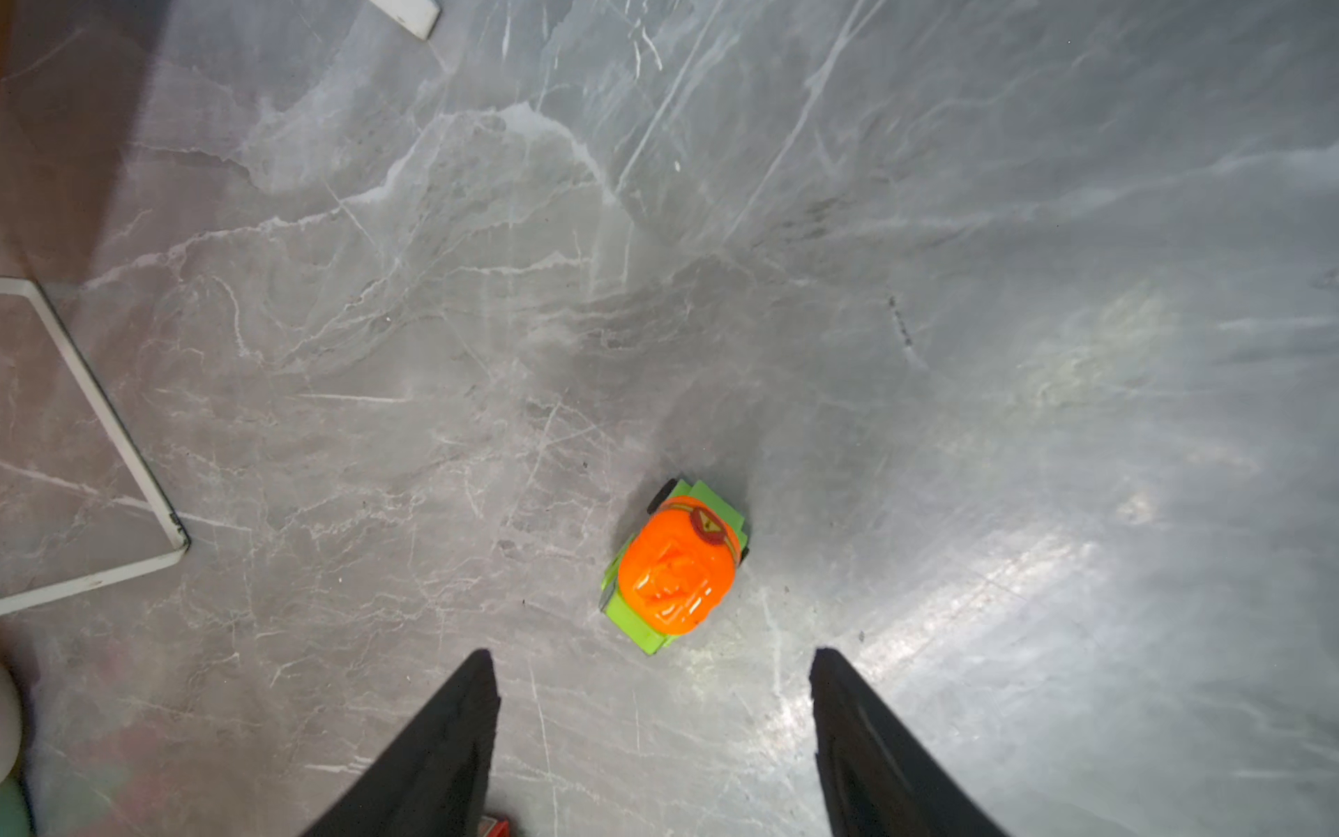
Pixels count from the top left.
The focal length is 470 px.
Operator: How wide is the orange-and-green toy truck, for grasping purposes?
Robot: 27 millimeters
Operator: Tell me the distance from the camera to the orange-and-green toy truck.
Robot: 118 millimeters
